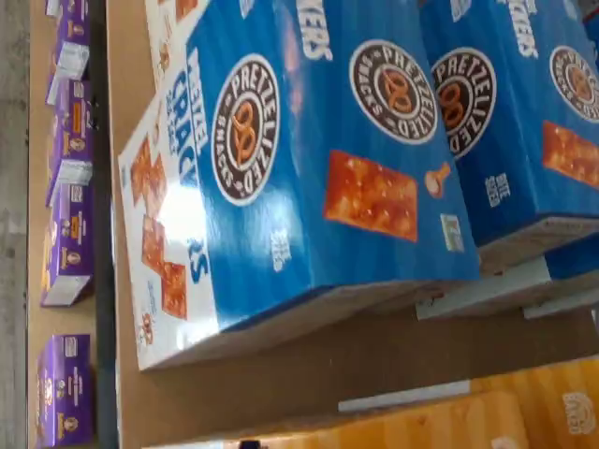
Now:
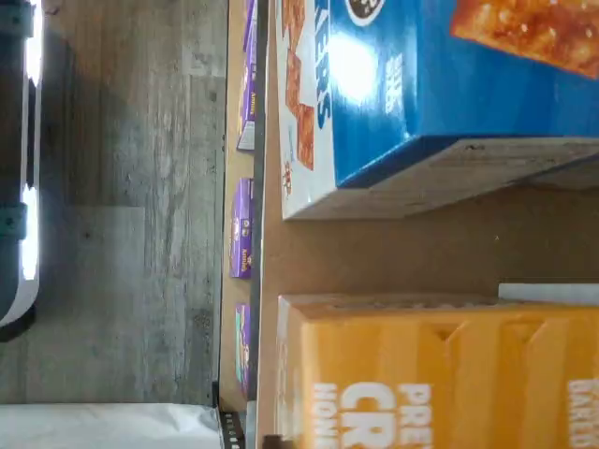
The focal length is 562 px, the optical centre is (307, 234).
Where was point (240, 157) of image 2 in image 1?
[46, 314]
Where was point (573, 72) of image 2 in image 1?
[402, 238]
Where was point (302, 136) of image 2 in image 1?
[170, 289]
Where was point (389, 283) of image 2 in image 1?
[246, 419]
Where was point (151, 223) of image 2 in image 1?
out of view
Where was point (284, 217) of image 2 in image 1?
[141, 368]
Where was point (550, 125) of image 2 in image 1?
[395, 273]
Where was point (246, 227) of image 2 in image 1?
[61, 388]
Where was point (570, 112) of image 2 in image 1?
[404, 264]
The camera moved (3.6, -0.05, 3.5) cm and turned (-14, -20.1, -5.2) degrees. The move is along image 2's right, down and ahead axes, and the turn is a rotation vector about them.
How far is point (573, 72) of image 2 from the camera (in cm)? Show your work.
Match in image 1: (402, 238)
Lens distortion: small
Without the rotation = (402, 238) rotated by (14, 20.1, 5.2) degrees = (641, 108)
Parallax in x = 641 - 573 = 68 px
Pixels from centre = 641 - 307 = 334 px
Depth = (focal length * move right - pixels from centre * move ahead) / parallax = (562 * 3.6 - 334 * 3.5) / 68 = (2023.2 - 1169) / 68 = 854.2 / 68 = 12.6 cm
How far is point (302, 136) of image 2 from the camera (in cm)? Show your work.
Match in image 1: (170, 289)
Lens distortion: small
Without the rotation = (170, 289) rotated by (14, 20.1, 5.2) degrees = (372, 146)
Parallax in x = 372 - 302 = 70 px
Pixels from centre = 372 - 307 = 65 px
Depth = (focal length * move right - pixels from centre * move ahead) / parallax = (562 * 3.6 - 65 * 3.5) / 70 = (2023.2 - 227.5) / 70 = 1795.7 / 70 = 25.7 cm
